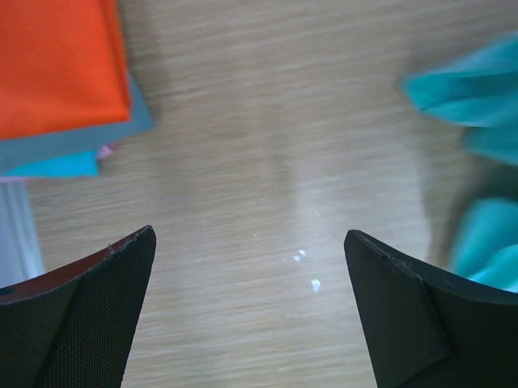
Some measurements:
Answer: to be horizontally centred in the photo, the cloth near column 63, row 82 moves right.
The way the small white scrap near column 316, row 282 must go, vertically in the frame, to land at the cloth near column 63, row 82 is up.
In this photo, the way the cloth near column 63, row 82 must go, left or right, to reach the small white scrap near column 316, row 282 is right.
